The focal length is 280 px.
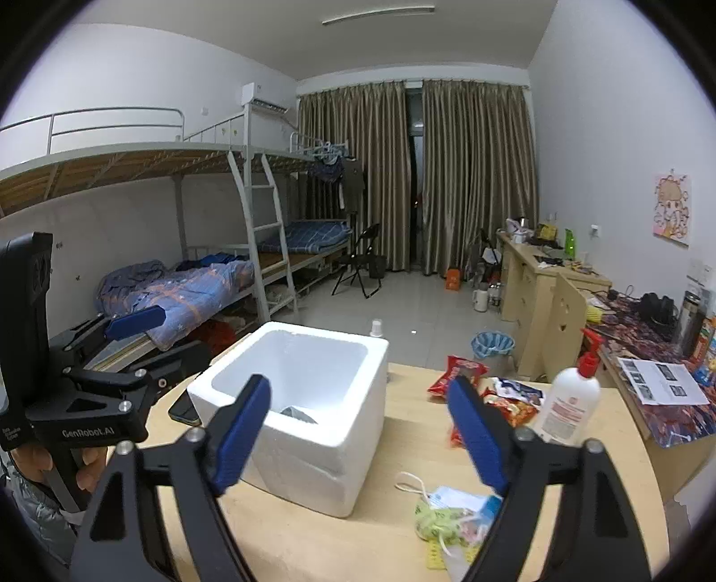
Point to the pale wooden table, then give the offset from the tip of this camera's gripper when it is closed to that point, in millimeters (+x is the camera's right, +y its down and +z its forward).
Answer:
(403, 448), offset (63, 168, 223)

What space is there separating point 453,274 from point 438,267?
1.609 ft

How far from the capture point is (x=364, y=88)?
9.488ft

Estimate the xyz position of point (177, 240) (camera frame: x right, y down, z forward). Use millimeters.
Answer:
(-1692, -605, 2114)

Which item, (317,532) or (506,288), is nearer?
(317,532)

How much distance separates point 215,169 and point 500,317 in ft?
10.04

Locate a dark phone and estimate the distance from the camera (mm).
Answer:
(184, 410), 387 mm

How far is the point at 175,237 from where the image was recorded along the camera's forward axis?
2.08 metres

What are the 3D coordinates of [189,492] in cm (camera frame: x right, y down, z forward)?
(-4.6, 5.0, 5.0)

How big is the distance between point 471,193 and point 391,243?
1.27 m

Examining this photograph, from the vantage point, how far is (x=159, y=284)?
1304mm

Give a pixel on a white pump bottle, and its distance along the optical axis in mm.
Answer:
(568, 403), 262 mm

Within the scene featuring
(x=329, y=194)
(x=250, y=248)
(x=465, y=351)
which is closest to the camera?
(x=250, y=248)

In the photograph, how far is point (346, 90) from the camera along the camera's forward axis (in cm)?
297.4

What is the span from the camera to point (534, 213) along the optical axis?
107.45 inches

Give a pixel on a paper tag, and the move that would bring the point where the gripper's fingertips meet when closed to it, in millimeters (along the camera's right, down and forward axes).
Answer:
(443,522), offset (85, 181, 73)

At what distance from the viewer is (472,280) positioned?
3.11m

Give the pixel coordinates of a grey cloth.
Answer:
(298,414)

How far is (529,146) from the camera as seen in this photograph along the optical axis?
246.4 centimetres

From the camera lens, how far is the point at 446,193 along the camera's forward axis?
3.05 m

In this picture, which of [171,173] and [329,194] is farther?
[329,194]

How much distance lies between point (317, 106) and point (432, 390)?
4.16m
